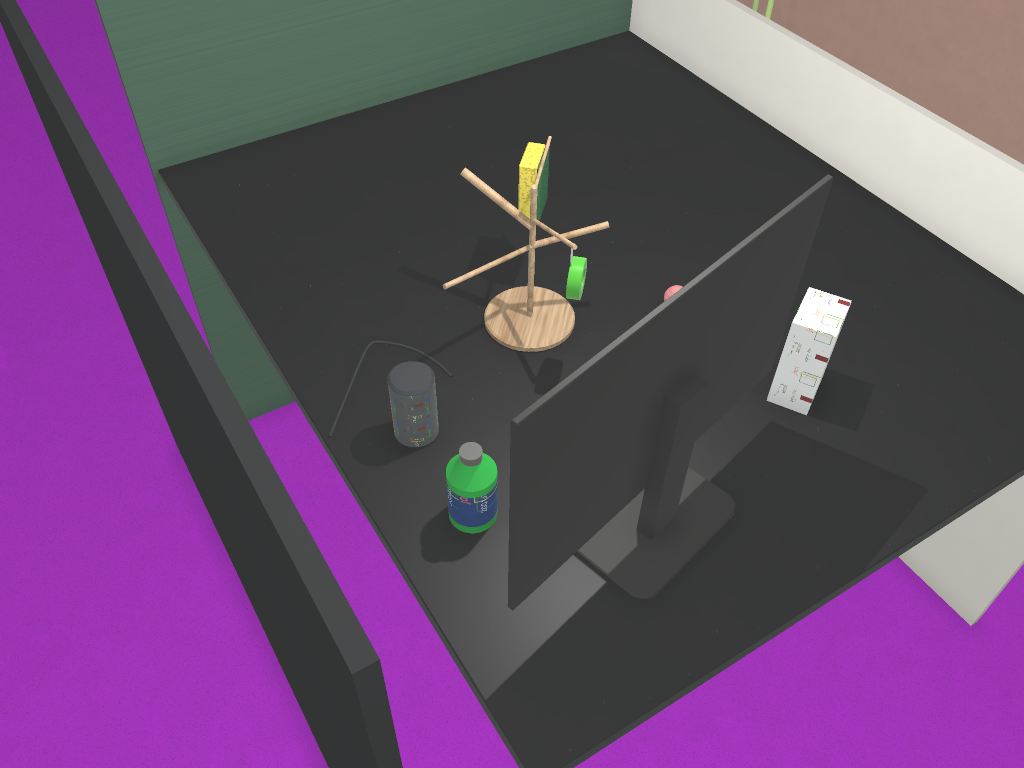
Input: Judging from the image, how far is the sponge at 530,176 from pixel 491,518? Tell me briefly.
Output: About 0.52m apart.
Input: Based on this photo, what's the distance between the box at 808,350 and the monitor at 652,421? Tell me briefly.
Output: About 0.37m, straight-line.
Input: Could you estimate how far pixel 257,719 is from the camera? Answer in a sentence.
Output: It's 1.84m away.
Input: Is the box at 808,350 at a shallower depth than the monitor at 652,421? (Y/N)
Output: N
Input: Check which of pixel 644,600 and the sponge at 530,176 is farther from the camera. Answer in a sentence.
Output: That's the sponge at 530,176.
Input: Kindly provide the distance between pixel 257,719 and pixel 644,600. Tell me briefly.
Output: About 1.06m apart.
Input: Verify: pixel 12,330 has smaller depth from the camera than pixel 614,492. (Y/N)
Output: N
